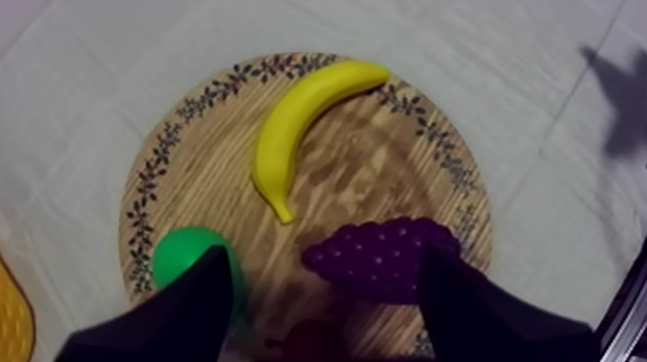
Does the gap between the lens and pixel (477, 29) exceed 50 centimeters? No
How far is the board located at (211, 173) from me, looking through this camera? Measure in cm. 35.2 centimeters
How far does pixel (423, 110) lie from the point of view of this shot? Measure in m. 0.358 meters
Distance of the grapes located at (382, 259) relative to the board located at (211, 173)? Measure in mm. 169 millimeters
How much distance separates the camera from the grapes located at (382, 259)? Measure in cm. 29.1 centimeters
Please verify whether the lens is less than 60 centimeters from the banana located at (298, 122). Yes
